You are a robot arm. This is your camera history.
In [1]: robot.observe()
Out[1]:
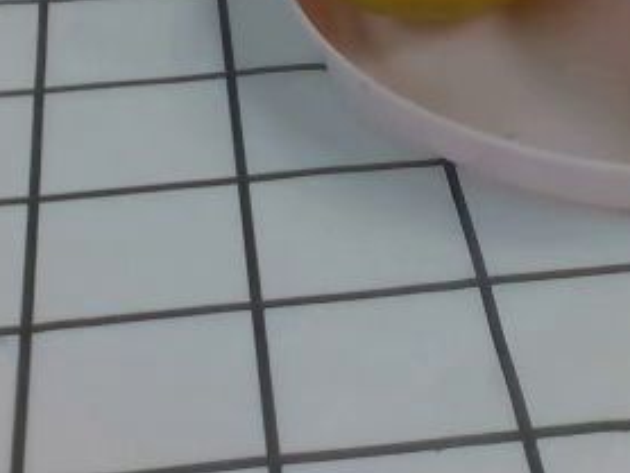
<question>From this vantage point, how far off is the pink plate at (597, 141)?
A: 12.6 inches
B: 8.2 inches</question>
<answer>A</answer>
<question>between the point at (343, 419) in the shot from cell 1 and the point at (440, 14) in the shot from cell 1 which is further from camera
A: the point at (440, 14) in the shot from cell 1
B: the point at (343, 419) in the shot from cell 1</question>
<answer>A</answer>
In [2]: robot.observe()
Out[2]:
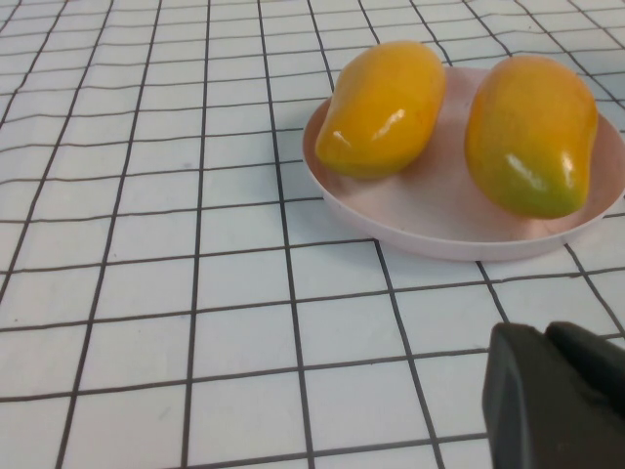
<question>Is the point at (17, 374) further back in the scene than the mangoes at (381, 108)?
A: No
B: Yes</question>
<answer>A</answer>
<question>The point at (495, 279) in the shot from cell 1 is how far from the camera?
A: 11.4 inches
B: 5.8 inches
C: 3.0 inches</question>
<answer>A</answer>
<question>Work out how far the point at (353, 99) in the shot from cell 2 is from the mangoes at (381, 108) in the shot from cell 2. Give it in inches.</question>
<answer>0.7 inches</answer>
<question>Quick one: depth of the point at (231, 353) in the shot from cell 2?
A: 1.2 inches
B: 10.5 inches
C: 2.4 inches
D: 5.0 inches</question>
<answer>B</answer>
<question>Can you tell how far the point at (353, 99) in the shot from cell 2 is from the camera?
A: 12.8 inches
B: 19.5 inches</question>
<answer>A</answer>
